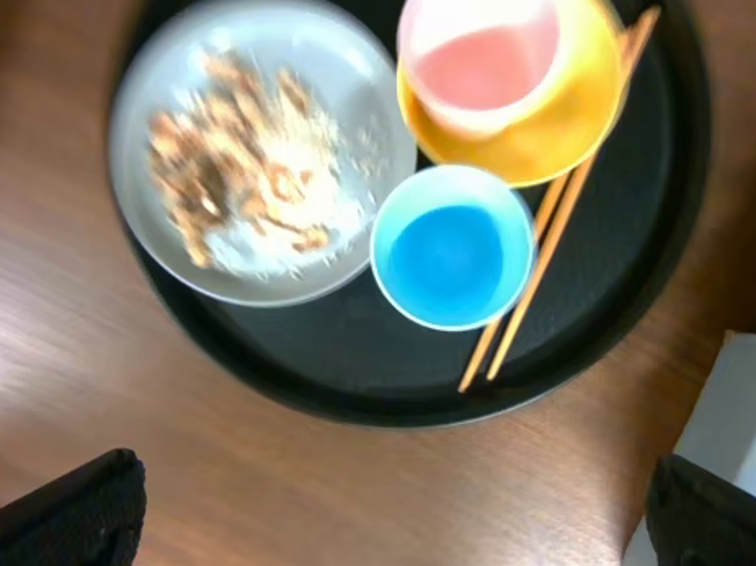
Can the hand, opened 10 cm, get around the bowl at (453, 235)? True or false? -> True
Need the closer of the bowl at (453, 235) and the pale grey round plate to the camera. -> The bowl is closer.
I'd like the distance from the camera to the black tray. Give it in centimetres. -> Approximately 34.2 cm.
